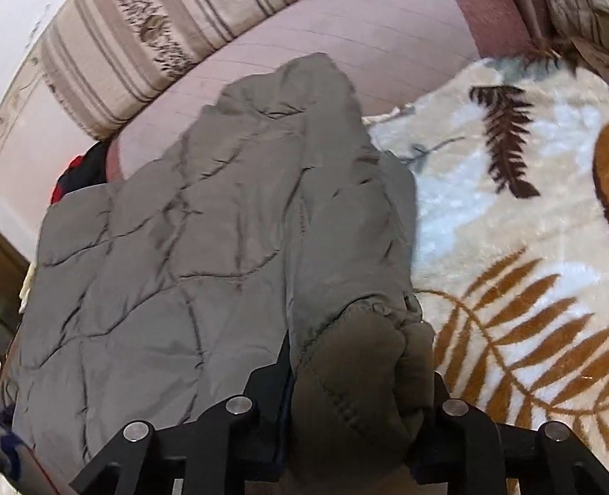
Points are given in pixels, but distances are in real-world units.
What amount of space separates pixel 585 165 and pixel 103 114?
73.2 centimetres

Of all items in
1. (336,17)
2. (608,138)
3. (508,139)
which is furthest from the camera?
(336,17)

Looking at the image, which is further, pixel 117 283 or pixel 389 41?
pixel 389 41

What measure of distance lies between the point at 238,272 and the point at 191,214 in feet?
0.178

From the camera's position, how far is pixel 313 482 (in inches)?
3.05

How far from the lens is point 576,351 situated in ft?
0.430

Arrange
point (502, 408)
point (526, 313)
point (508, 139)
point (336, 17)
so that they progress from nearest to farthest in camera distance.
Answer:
point (502, 408) < point (526, 313) < point (508, 139) < point (336, 17)

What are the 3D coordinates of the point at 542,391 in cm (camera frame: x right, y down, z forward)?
(11.7, 7.3, 13.1)

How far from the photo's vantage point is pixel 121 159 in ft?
1.921

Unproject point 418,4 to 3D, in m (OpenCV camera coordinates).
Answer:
(0.145, -0.336, 0.366)

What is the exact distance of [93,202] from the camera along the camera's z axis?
0.900 ft

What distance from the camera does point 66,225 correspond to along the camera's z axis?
0.876ft

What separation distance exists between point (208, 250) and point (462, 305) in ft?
0.510

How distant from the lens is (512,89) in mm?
291

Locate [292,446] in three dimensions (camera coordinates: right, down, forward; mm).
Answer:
(-4, 49, 76)

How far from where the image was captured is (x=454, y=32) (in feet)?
1.208

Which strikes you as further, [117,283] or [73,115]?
[73,115]

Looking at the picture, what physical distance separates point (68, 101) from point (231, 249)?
63.9 centimetres

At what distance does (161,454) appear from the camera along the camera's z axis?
0.210 feet

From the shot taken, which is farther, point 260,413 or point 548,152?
point 548,152

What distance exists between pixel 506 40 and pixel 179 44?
0.512 metres

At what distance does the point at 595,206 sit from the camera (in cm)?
17.0

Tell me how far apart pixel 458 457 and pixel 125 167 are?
2.198 ft
